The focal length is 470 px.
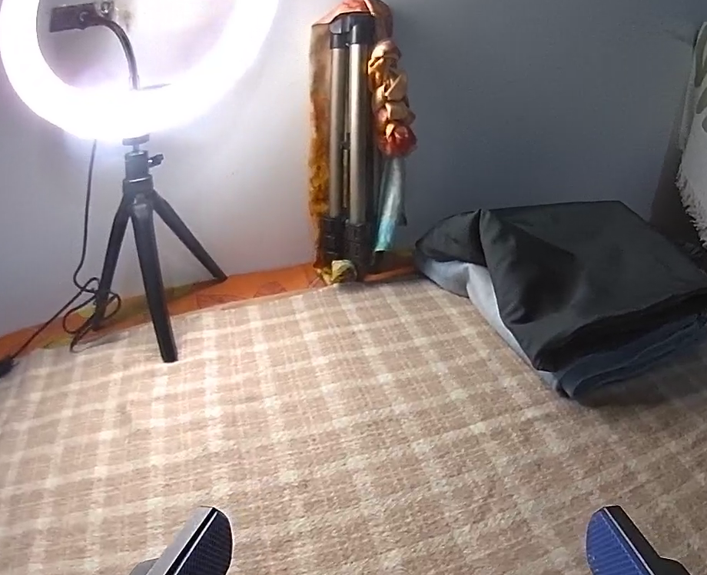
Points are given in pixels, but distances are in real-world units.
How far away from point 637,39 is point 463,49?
301mm

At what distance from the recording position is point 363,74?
0.447m

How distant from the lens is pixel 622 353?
35.8 cm

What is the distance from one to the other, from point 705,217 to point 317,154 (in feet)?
1.878

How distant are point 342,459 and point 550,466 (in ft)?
0.479

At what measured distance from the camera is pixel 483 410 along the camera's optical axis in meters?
0.345

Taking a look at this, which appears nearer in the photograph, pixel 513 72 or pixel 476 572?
pixel 476 572

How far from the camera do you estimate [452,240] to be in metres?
0.480

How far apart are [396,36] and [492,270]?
0.304 m

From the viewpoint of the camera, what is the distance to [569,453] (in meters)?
0.297

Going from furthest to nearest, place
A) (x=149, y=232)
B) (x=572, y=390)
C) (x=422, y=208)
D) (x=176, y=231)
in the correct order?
(x=422, y=208)
(x=176, y=231)
(x=149, y=232)
(x=572, y=390)

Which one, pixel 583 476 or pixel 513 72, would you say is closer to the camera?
pixel 583 476

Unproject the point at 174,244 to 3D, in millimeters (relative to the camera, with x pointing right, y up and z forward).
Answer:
(-213, 58, 537)

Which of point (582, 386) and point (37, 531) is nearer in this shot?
point (37, 531)

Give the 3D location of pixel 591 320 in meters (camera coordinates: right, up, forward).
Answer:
(0.180, -0.020, 0.327)

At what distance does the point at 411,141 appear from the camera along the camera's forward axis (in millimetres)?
485

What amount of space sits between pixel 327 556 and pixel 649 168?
2.489 feet

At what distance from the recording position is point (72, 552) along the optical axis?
0.778 ft

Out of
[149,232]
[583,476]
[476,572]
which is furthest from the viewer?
[149,232]

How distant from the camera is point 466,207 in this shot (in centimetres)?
62.3

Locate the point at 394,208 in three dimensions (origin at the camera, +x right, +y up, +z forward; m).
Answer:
(0.042, 0.085, 0.502)

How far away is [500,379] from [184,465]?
0.858 ft

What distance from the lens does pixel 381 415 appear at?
0.346 m
